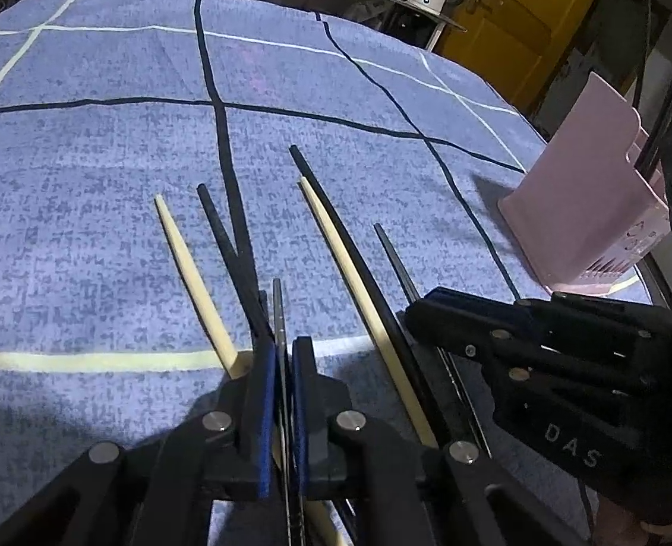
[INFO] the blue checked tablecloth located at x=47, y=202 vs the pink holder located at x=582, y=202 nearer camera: blue checked tablecloth
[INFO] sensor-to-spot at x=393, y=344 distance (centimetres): 15.2
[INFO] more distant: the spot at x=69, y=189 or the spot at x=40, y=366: spot at x=69, y=189
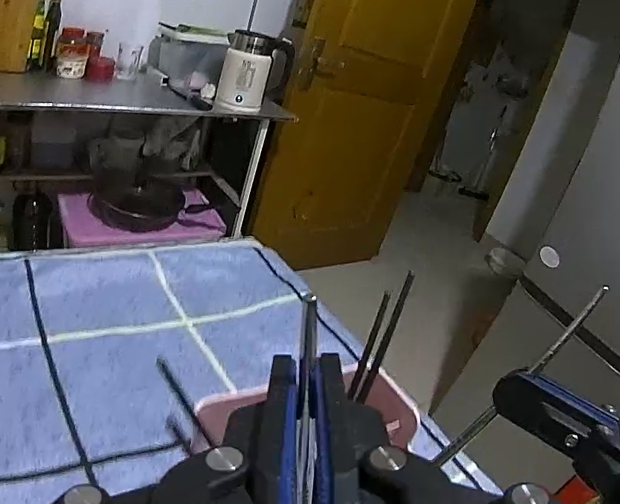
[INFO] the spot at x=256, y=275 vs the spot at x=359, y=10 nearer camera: spot at x=256, y=275
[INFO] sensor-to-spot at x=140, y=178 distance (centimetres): 142.3
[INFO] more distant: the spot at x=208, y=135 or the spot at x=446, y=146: spot at x=446, y=146
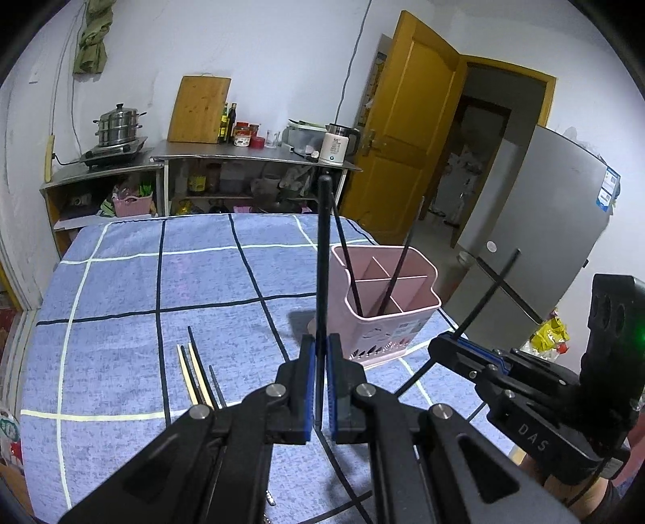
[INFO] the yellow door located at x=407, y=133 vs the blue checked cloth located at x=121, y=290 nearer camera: blue checked cloth
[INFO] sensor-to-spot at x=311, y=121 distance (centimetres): 148.3
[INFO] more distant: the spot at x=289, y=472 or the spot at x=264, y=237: spot at x=264, y=237
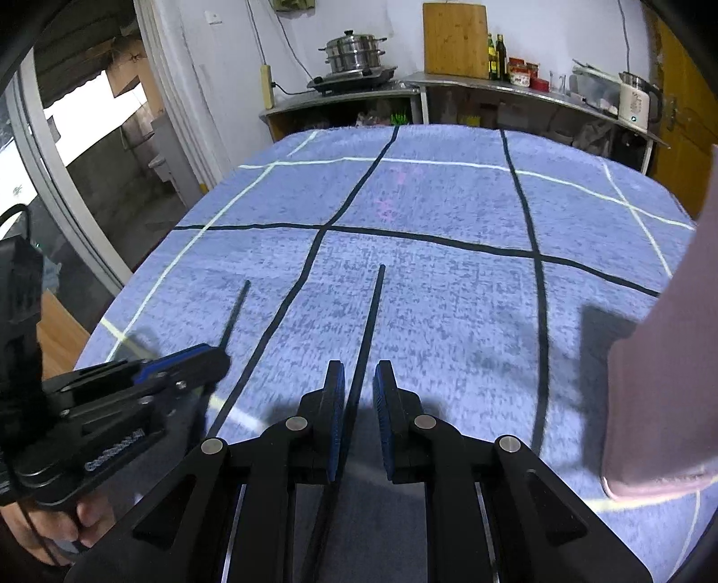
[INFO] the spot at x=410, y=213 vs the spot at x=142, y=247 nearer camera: spot at x=410, y=213
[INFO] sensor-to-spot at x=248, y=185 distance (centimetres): 32.6
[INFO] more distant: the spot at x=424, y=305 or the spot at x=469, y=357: spot at x=424, y=305
